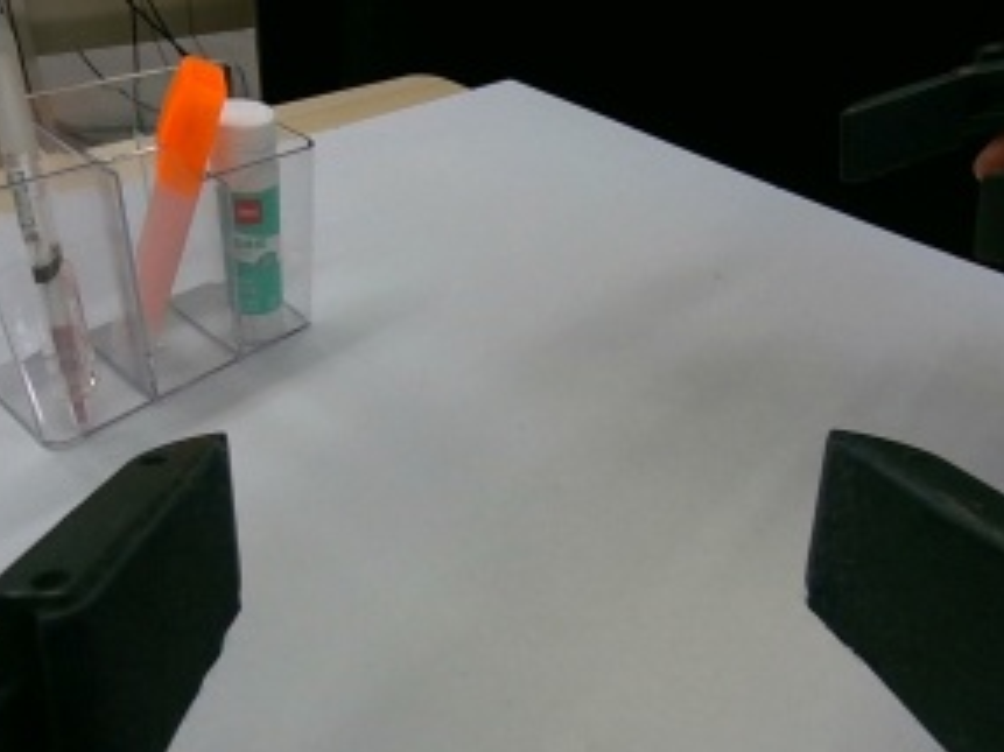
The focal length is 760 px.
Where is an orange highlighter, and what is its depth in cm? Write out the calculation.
Location: (194, 99)
Edge pixels: (140, 298), (205, 61)
Size in pixels = √((205 - 140)² + (298 - 61)²) = 246 px
True size ≈ 8.5 cm
Distance from the camera = focal length · true size / size in pixels = 760 · 8.5 / 246 = 26.3 cm
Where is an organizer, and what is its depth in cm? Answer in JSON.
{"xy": [71, 376], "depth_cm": 26.4}
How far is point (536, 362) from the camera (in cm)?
35.6
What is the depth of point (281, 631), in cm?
23.4
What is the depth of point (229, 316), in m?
0.306
